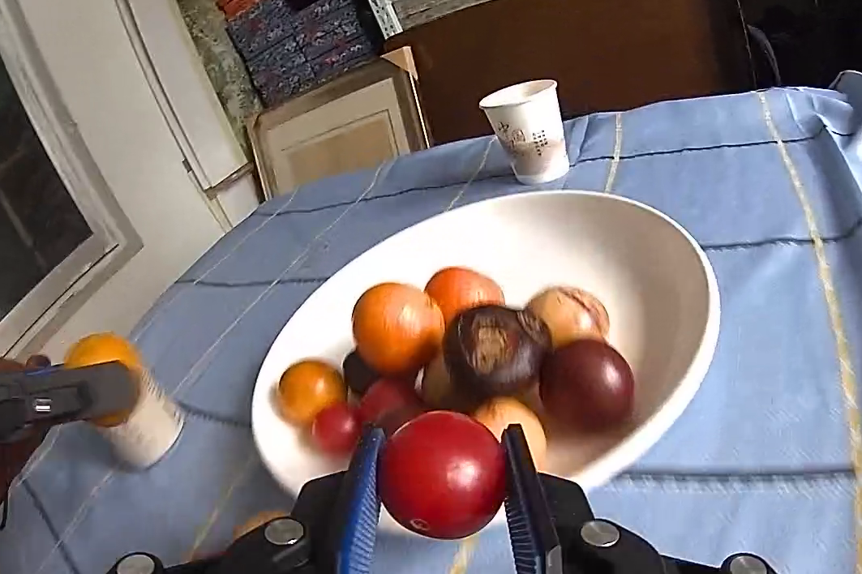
Can I get the width of the dark brown round fruit at <496, 347>?
A) 4.4 cm
B) 6.9 cm
Answer:
A) 4.4 cm
How far off is the red tomato at <442, 464> from the dark brown round fruit at <496, 347>?
A) 17.4 cm
B) 9.6 cm
Answer:
B) 9.6 cm
So which is further, the dark brown round fruit at <496, 347> or the white bowl at <618, 248>?
A) the white bowl
B) the dark brown round fruit
Answer:
A) the white bowl
